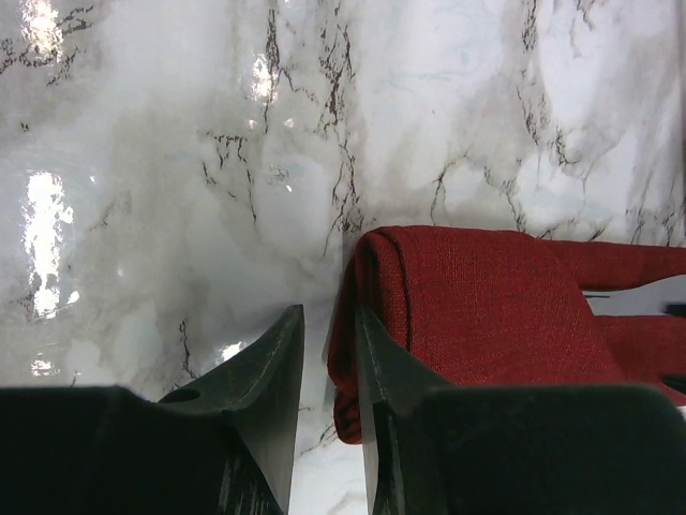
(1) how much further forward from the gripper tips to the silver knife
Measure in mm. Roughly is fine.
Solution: 32 mm
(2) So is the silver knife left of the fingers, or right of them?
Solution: Right
